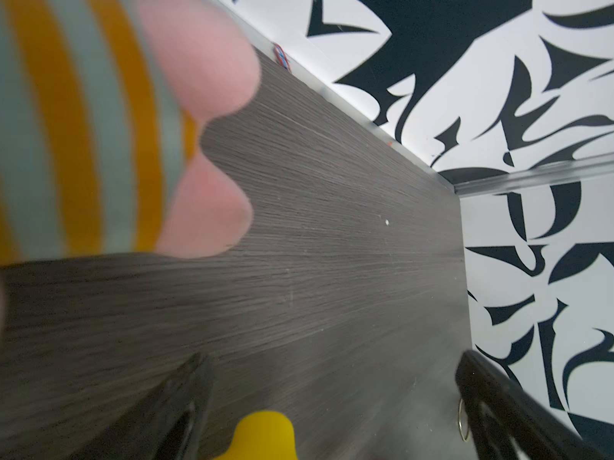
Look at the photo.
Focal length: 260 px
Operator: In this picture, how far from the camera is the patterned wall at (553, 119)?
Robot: 36.5 cm
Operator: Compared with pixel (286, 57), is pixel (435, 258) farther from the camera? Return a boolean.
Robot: true
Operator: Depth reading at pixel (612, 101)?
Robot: 31.6 cm
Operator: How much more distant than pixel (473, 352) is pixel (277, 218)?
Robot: 11.7 cm
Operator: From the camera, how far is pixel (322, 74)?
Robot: 28.5 cm
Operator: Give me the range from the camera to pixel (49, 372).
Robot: 11.7 cm
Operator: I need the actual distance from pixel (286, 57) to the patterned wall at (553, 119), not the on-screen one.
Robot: 42.5 cm
